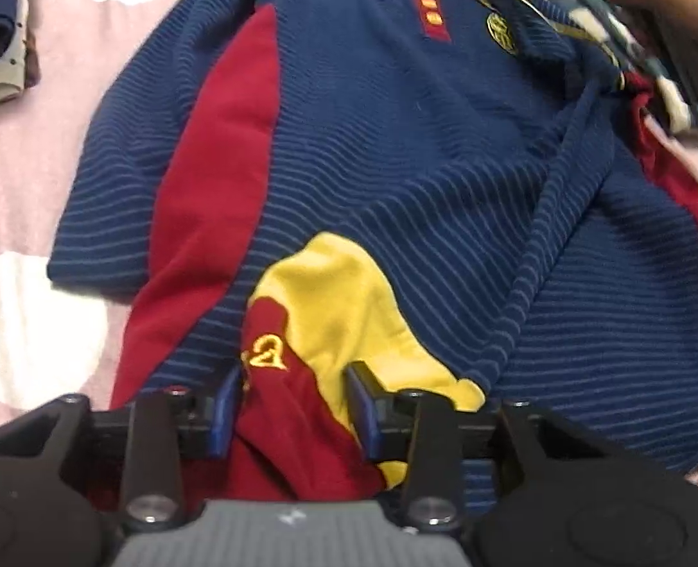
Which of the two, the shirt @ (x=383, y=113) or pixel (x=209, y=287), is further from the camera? Looks like the shirt @ (x=383, y=113).
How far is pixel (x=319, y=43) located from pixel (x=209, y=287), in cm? About 19.2 cm, straight-line.
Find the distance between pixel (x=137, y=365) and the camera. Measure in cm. The depth is 16.2 cm.
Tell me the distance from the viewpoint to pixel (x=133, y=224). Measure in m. It's 0.203 m away.
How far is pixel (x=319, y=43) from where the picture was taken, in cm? About 28.6 cm from the camera.
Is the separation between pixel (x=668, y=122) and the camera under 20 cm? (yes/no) no
